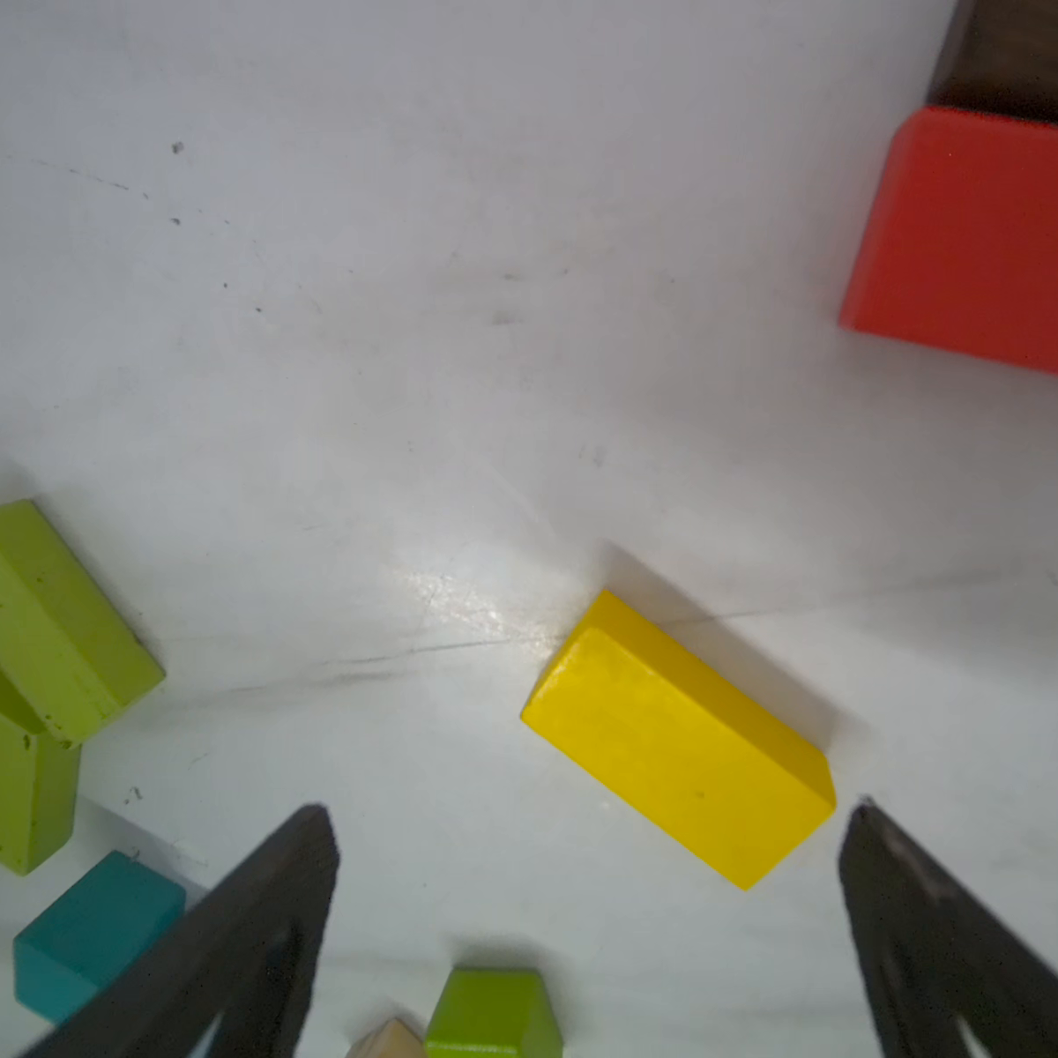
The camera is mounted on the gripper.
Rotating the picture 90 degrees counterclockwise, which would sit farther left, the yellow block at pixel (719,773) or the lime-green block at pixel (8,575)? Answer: The lime-green block
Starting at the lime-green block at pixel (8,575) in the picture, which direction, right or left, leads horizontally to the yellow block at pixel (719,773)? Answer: Right
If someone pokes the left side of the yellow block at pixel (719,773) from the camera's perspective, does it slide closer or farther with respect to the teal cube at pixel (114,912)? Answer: Farther
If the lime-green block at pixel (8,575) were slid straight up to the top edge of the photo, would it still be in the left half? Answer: Yes
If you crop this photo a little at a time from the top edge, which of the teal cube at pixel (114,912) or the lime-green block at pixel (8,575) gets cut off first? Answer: The lime-green block
